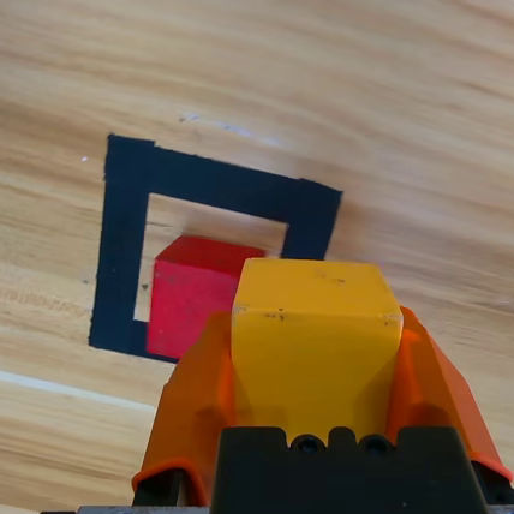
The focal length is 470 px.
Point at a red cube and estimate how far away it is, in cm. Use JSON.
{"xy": [196, 279], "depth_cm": 17.7}
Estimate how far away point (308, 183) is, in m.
0.20
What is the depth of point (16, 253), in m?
0.22
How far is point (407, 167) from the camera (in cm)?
19.8
